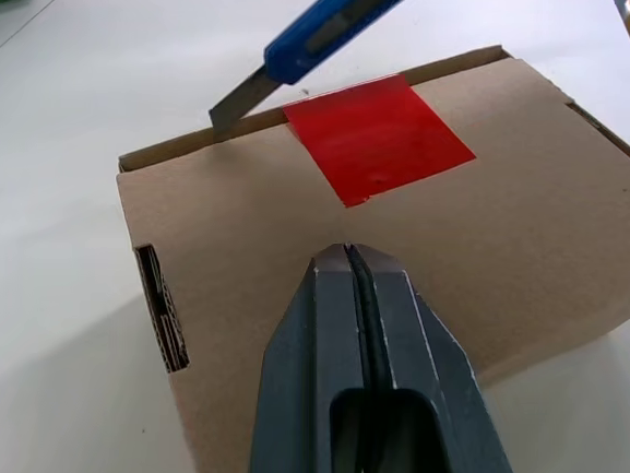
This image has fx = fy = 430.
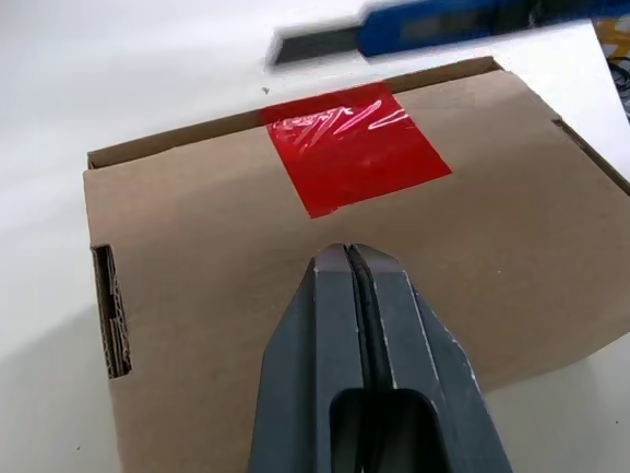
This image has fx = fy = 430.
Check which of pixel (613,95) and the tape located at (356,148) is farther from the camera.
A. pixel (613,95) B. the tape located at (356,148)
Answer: A
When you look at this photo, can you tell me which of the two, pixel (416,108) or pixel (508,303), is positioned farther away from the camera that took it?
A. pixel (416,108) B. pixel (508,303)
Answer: A
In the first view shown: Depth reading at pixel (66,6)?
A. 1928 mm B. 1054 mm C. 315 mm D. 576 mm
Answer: C
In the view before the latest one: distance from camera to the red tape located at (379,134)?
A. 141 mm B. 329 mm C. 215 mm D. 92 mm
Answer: A
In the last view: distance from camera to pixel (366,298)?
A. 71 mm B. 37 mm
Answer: A
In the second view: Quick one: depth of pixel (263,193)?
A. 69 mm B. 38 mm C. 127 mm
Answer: C
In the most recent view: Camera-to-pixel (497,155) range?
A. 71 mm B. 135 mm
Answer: B
